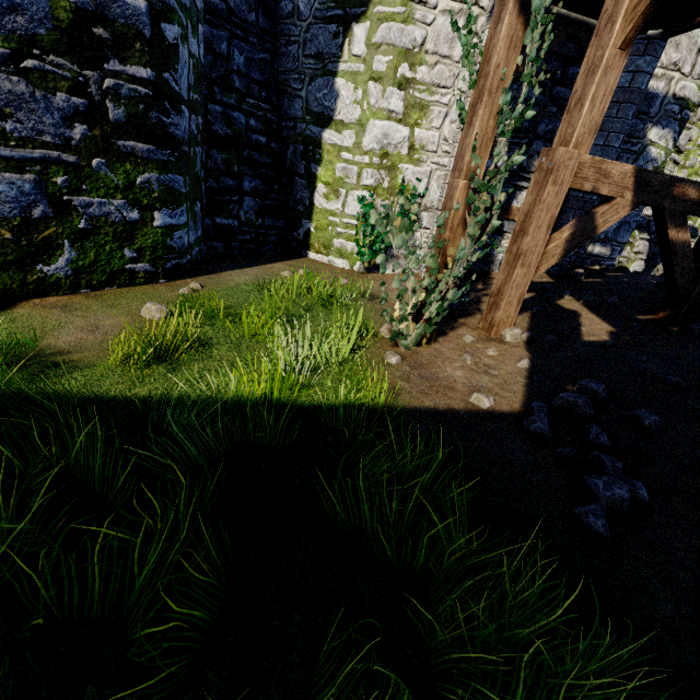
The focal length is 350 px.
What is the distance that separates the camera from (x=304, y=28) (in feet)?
22.7

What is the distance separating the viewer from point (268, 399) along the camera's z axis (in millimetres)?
3123

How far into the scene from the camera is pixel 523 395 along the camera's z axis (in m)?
3.91

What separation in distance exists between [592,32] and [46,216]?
9319 millimetres

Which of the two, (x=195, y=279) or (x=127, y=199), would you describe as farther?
(x=195, y=279)

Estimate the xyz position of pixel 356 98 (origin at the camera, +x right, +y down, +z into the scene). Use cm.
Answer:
(12, -482, 672)

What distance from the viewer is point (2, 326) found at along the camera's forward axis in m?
3.45

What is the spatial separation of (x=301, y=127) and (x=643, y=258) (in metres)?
11.4

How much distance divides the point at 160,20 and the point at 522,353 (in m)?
6.12

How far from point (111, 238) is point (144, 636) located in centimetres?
455

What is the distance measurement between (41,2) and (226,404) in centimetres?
418

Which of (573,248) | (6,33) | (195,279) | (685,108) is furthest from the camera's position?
(685,108)

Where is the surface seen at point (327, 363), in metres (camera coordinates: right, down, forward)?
(-0.25, 0.15, 3.89)

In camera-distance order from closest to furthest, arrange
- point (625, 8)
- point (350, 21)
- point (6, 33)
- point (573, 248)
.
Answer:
1. point (6, 33)
2. point (625, 8)
3. point (573, 248)
4. point (350, 21)

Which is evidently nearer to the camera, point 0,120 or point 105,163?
point 0,120

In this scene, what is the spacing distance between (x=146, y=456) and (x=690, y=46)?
11.6 m

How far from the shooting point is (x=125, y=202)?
4.46 m

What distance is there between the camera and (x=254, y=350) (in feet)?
12.7

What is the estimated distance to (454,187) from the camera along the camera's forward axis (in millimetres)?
4094

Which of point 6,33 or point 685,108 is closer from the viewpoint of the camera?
point 6,33

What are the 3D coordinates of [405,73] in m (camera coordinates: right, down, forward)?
(1.01, -5.07, 6.43)

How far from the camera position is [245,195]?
7.46m

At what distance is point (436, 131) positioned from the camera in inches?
274
